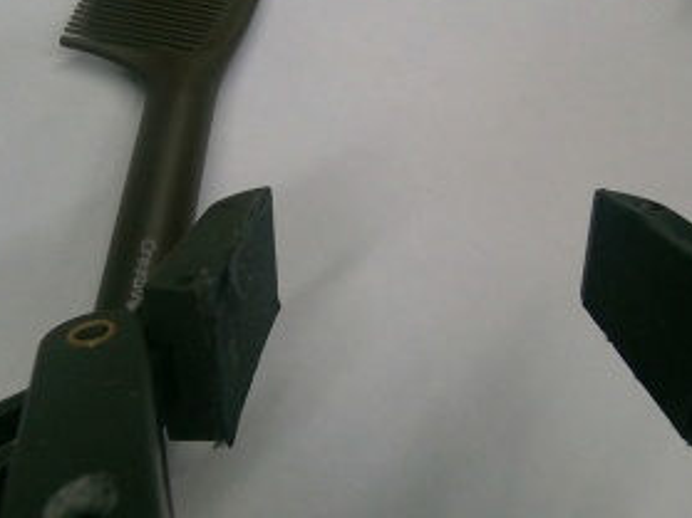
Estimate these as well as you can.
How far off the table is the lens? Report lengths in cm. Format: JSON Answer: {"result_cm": 14.9}
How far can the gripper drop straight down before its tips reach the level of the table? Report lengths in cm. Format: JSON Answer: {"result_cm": 5.6}
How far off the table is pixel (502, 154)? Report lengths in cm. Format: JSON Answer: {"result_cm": 0.0}
